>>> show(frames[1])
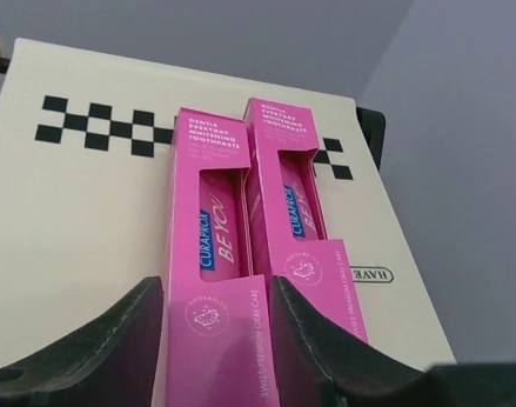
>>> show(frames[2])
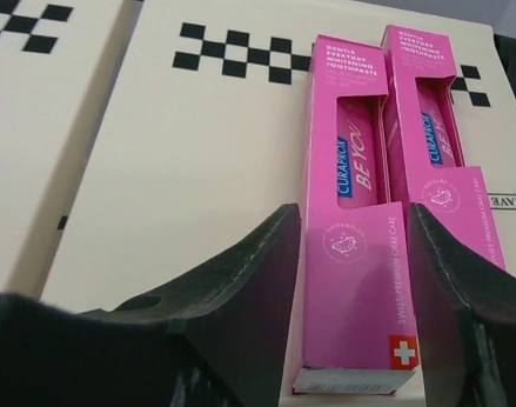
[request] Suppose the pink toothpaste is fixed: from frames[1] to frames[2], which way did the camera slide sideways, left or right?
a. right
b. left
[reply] b
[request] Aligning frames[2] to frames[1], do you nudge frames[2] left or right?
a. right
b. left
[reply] b
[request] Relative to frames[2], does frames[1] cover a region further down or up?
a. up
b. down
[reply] a
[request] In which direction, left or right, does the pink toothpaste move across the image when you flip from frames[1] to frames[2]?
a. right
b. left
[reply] a
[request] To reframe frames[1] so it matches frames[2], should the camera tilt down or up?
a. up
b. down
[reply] b
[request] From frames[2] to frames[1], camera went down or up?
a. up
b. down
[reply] a
